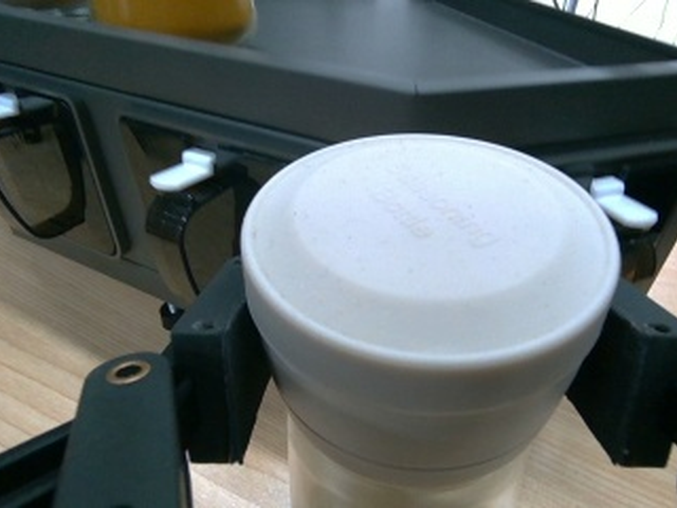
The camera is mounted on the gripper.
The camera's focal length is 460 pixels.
the spot at 635,83 depth (m) = 0.135
the spot at 267,464 camera distance (m) = 0.198
range the spot at 563,142 to the spot at 303,66 (m) = 0.084
the spot at 149,299 or the spot at 303,66 farther away = spot at 149,299
